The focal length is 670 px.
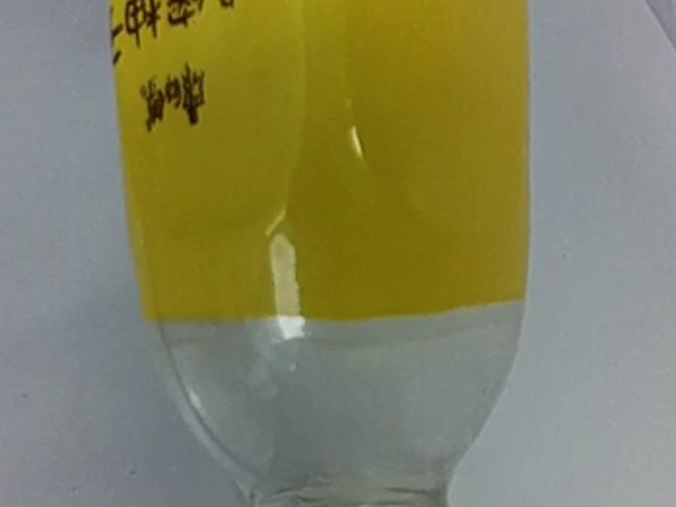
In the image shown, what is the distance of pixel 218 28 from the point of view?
64 mm

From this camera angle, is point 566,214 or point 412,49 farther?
point 566,214

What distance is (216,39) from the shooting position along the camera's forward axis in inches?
2.52

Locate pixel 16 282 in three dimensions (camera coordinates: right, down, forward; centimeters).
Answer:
(-13.0, 1.2, 25.0)

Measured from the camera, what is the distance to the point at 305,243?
0.07 metres

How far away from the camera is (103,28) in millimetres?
304

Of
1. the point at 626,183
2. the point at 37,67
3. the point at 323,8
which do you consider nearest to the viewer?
the point at 323,8

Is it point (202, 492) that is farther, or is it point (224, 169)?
point (202, 492)

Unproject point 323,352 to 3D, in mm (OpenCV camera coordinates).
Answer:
(-1, 10, 68)

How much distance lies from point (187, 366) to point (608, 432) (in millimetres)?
357

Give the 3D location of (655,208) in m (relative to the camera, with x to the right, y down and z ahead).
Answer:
(0.235, -0.033, 0.457)

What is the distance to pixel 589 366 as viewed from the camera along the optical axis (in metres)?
0.37

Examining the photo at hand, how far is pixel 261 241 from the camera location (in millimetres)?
66

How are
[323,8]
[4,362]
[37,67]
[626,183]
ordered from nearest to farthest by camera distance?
[323,8] → [4,362] → [37,67] → [626,183]

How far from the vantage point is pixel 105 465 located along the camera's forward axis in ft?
0.80

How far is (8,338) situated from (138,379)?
0.06m

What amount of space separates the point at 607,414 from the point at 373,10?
1.194 feet

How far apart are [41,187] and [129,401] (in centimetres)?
9.8

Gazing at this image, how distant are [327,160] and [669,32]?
660 mm

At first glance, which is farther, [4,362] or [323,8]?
[4,362]

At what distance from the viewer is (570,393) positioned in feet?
1.18

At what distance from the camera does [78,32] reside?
0.976ft

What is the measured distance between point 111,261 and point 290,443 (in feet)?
0.72
